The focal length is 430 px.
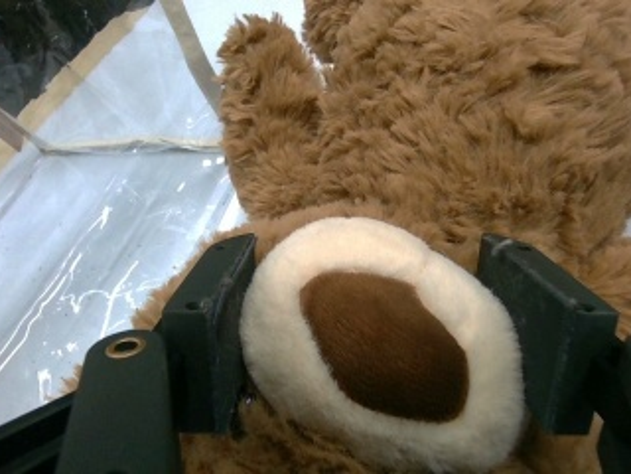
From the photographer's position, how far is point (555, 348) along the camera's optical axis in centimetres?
7.1

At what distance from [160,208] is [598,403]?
0.885 feet

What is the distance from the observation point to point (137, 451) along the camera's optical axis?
4.8cm

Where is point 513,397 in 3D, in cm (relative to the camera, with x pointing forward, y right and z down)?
(7.8, 3.7, 3.0)

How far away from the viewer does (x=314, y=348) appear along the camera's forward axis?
8.3 cm

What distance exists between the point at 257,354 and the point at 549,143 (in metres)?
0.091

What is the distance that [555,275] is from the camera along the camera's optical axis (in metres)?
0.079

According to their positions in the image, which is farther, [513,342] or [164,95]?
[164,95]

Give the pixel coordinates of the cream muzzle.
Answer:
[383, 342]

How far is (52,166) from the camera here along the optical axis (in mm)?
350

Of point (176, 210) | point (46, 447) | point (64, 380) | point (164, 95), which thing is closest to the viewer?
point (46, 447)

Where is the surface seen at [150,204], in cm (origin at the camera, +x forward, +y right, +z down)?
(29.2, -11.1, -2.2)

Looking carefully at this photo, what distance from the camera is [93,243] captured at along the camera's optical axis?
284 millimetres

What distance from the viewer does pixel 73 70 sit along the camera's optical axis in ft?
1.404

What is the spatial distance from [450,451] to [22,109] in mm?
405

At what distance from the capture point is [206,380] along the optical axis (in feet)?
0.235

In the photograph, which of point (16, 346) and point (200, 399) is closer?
point (200, 399)

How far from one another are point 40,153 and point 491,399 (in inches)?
15.91
